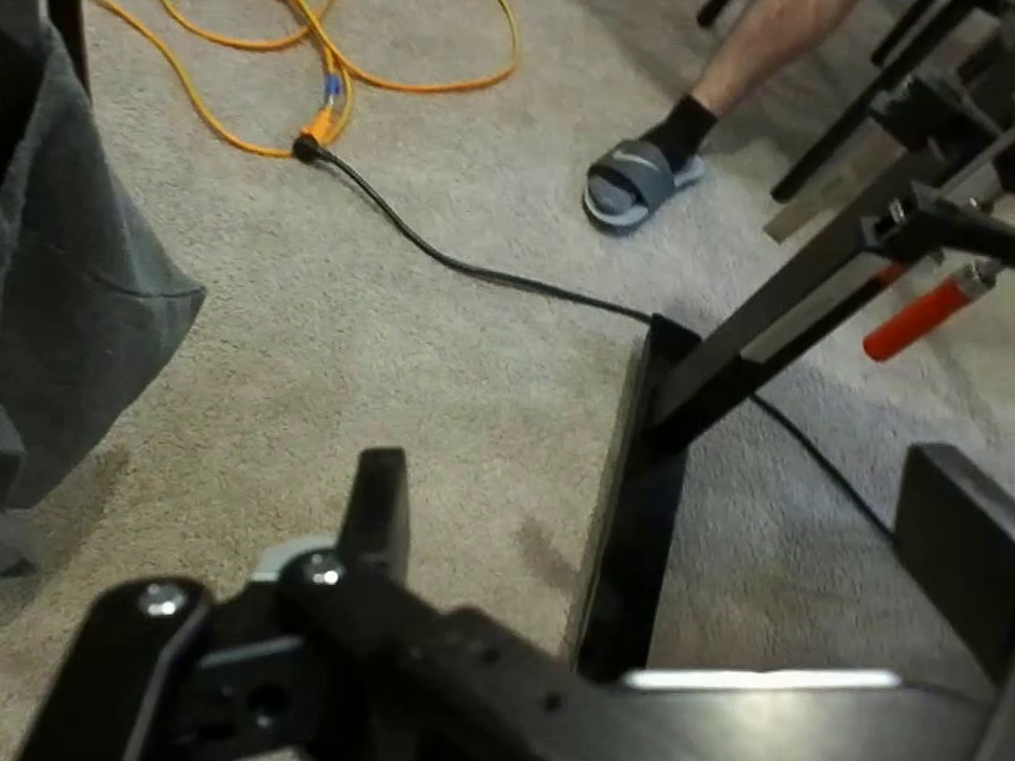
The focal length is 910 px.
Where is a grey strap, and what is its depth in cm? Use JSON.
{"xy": [635, 166], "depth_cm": 138.1}
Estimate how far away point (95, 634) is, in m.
0.102
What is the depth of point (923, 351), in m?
1.526
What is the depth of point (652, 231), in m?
1.424
